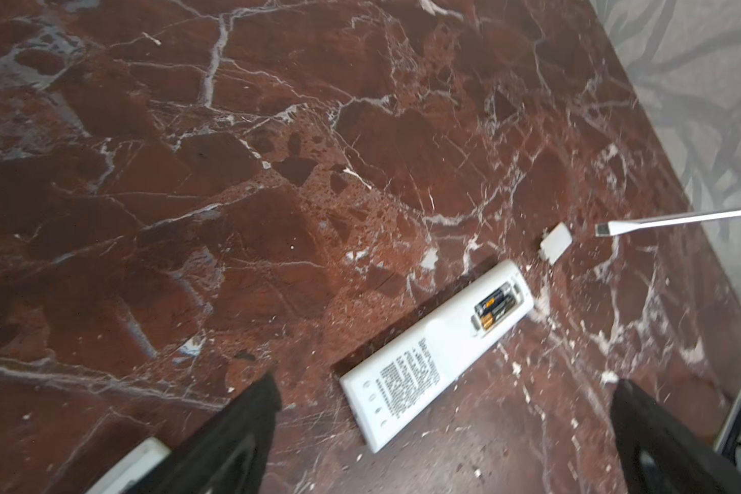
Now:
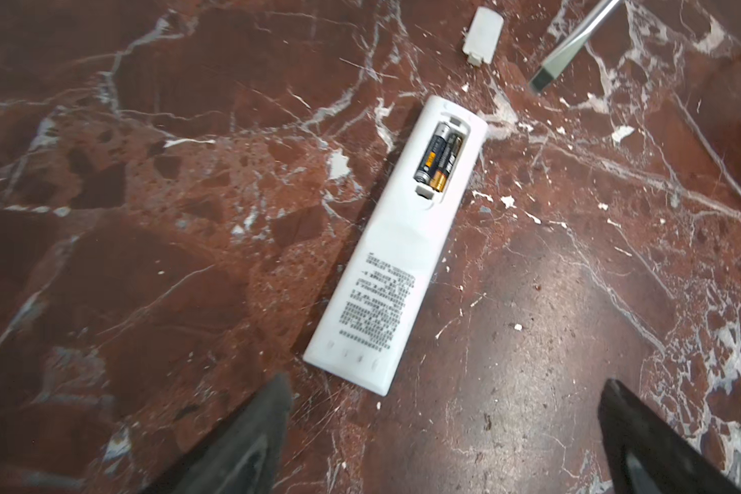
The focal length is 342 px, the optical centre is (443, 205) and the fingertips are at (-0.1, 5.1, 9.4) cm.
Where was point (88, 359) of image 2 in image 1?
[216, 270]
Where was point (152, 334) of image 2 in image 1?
[261, 285]
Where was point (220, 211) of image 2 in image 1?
[348, 235]
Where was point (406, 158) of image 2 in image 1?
[474, 289]
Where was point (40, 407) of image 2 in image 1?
[169, 280]
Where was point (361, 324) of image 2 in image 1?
[391, 385]
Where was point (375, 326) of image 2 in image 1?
[399, 394]
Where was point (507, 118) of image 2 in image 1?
[543, 308]
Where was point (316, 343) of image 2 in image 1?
[357, 376]
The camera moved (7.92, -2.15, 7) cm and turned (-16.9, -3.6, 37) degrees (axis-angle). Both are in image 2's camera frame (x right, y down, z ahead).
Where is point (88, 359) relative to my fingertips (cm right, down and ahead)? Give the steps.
Match in image 1: (216, 270)
Lens distortion: small
Corrected for the turn = (216, 270) rotated by (16.9, 3.6, -37) degrees = (304, 280)
Parallax in x = 304 − 88 = 216 px
Pixels from centre = 304 − 443 = -139 px
Depth = (focal length × move right − pixels from centre × move ahead) ÷ parallax = (342 × 7.92 − (-139) × 7) ÷ 216 = (2708.64 − (-973)) ÷ 216 = 3681.64 ÷ 216 = 17.0 cm
Right of the camera ≈ -17.7 cm
Down from the camera ≈ 7.2 cm
From the fingertips = (right, down, depth) − fingertips = (-17.7, 7.2, 17.0) − (-0.1, 5.1, 9.4) = (-17.6, 2.1, 7.6) cm
Between the fingers? no
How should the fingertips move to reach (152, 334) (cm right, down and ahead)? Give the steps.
Match in image 1: (261, 285)
Lens distortion: small
Corrected for the turn = (261, 285) rotated by (16.9, 3.6, -37) degrees = (344, 267)
Parallax in x = 344 − 152 = 192 px
Pixels from centre = 344 − 443 = -99 px
Depth = (focal length × move right − pixels from centre × move ahead) ÷ parallax = (342 × 7.92 − (-99) × 7) ÷ 192 = (2708.64 − (-693)) ÷ 192 = 3401.64 ÷ 192 = 17.7 cm
Right of the camera ≈ -15.1 cm
Down from the camera ≈ 6.3 cm
From the fingertips = (right, down, depth) − fingertips = (-15.1, 6.3, 17.7) − (-0.1, 5.1, 9.4) = (-15.0, 1.2, 8.3) cm
Between the fingers? no
